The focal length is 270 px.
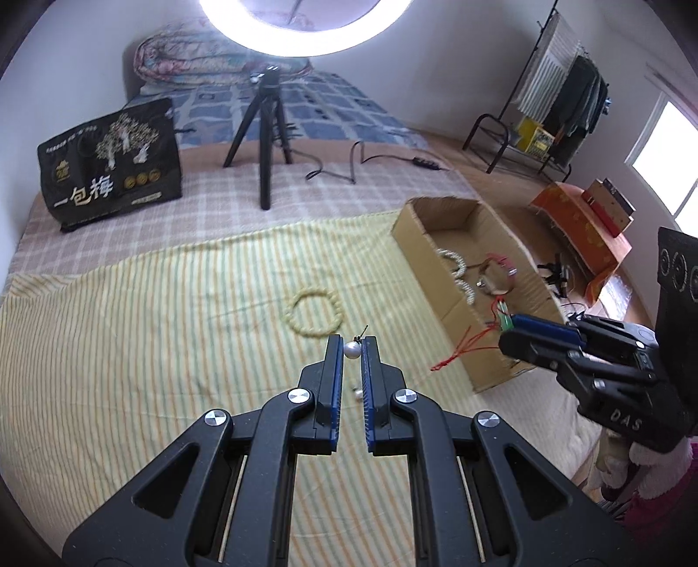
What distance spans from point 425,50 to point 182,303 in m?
1.916

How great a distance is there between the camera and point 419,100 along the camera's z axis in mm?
1586

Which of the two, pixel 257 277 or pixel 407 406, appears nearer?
pixel 407 406

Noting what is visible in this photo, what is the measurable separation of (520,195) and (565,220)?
440mm

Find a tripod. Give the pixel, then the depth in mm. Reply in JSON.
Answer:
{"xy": [266, 127], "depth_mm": 312}

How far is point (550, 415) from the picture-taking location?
25.8cm

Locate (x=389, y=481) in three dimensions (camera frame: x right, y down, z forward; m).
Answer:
(0.036, 0.186, 0.188)

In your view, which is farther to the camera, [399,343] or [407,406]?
[399,343]

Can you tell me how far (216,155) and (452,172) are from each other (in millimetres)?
524

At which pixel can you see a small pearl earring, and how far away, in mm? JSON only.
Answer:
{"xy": [351, 350], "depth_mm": 118}

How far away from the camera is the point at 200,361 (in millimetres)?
212

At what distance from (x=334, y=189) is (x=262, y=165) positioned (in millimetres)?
128

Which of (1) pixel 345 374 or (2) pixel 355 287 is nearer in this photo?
(1) pixel 345 374

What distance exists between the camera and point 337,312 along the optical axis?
282mm

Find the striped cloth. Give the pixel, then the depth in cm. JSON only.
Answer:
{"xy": [153, 332], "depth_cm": 21.1}

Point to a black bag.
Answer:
(111, 162)

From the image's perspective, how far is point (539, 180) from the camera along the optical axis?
2.122 meters

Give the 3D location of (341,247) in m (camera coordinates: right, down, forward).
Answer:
(-0.010, -0.036, 0.342)

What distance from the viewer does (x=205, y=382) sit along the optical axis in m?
0.202

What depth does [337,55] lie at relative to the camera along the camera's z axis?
1.172 meters

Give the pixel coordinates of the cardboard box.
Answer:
(441,257)

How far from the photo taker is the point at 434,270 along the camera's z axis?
0.300 meters

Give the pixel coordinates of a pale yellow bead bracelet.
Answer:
(313,312)
